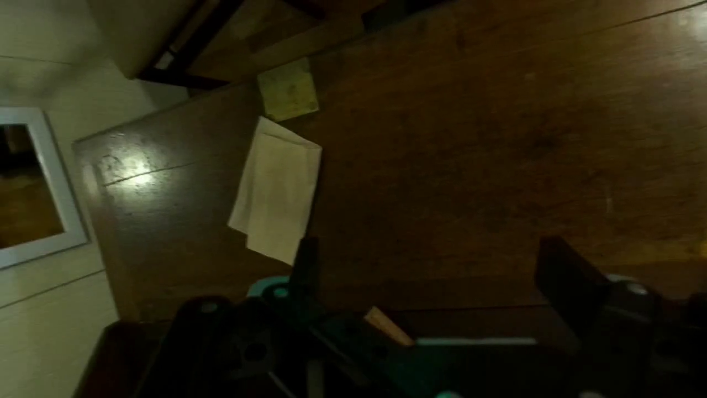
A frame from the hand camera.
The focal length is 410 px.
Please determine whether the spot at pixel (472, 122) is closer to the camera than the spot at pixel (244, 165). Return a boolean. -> true
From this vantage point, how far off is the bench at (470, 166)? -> The range from the camera to the bench at (470, 166) is 44.0 cm.
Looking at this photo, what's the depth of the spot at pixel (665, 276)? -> The spot at pixel (665, 276) has a depth from the camera of 39.0 cm.
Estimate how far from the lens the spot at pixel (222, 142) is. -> The z-distance from the camera to the spot at pixel (222, 142) is 56.8 cm.
